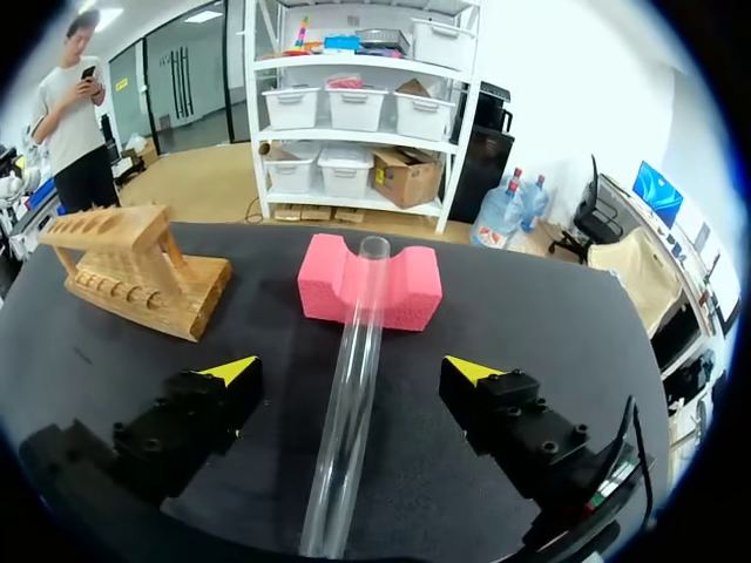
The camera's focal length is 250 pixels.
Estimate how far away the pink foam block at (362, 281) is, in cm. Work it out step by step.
Actual span ≈ 8.1 cm
Edges: (299, 274), (442, 292)
Span in pixels = sqrt((442 - 299)^2 + (292 - 274)^2) = 144 px
Depth = focal length * actual span / span in pixels = 250 * 8.1 / 144 = 14.1 cm
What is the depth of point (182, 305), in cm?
13.7
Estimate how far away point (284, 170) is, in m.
1.315
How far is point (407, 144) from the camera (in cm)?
114.6
